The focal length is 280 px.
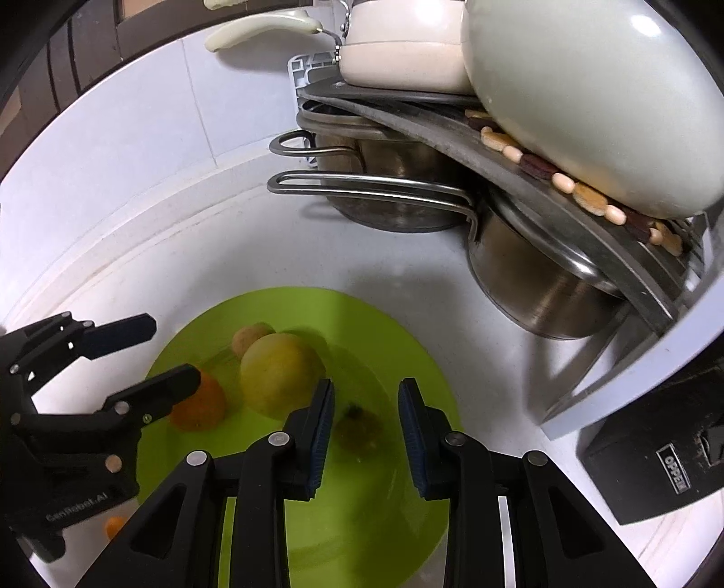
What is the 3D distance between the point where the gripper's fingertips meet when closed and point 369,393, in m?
0.034

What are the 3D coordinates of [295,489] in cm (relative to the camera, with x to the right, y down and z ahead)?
(-2.0, 4.9, 6.3)

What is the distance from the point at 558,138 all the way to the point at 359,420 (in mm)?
167

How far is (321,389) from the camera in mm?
110

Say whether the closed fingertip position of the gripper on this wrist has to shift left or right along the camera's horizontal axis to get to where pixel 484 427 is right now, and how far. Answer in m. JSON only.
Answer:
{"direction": "right", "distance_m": 0.072}

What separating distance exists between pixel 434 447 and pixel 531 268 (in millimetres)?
135

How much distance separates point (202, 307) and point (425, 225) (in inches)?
8.50

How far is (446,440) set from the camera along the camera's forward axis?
7.1 centimetres

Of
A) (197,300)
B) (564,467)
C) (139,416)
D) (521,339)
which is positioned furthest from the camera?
(197,300)

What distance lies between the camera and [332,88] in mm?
190

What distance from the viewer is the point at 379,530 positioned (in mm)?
111

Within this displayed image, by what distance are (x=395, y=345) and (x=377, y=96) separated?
169 millimetres

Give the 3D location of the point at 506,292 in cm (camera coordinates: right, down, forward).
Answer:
(10.1, -1.3, 18.4)

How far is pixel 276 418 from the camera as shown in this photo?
0.138 metres

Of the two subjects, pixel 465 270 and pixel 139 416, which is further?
pixel 465 270

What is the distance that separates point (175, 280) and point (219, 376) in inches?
5.58

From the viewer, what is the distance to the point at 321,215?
282mm

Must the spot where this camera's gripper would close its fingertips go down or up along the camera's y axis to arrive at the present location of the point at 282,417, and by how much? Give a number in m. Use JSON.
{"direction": "down", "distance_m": 0.021}

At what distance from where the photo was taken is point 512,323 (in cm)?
19.5

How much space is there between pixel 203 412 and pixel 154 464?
6.4 centimetres

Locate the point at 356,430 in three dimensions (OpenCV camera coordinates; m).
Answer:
(-0.006, 0.067, 0.147)

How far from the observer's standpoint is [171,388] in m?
0.103

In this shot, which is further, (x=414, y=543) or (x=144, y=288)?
(x=144, y=288)

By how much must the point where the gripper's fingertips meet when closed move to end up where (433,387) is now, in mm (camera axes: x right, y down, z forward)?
(36, 7, 21)

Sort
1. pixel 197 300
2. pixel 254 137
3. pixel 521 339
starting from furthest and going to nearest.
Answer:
pixel 254 137, pixel 197 300, pixel 521 339

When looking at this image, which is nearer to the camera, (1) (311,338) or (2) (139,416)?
(2) (139,416)

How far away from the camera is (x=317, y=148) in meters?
0.187
